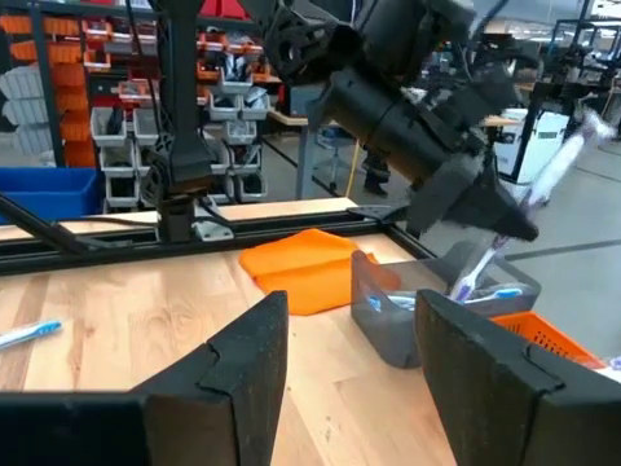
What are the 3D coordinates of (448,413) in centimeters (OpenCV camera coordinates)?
(2.9, 3.7, 8.6)

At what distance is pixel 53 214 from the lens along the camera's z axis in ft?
6.428

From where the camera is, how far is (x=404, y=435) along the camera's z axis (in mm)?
379

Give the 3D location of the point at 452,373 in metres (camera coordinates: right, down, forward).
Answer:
(0.029, 0.028, 0.084)

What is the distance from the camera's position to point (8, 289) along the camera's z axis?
0.529 m

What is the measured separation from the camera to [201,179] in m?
0.603

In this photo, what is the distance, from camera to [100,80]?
79.87 inches

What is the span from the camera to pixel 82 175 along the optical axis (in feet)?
7.214

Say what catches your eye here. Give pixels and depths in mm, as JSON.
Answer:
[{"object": "grey bin", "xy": [388, 332], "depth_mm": 453}]

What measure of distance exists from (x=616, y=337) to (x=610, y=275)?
733 mm

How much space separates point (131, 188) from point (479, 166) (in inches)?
84.06

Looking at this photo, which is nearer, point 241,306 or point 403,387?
point 403,387

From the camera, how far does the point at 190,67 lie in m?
0.532

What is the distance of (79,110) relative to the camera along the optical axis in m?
2.288

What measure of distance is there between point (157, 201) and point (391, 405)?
414mm

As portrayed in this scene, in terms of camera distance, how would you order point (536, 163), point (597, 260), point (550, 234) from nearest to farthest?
point (597, 260)
point (550, 234)
point (536, 163)

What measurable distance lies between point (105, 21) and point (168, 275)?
179.8cm

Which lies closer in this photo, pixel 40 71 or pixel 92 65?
pixel 92 65
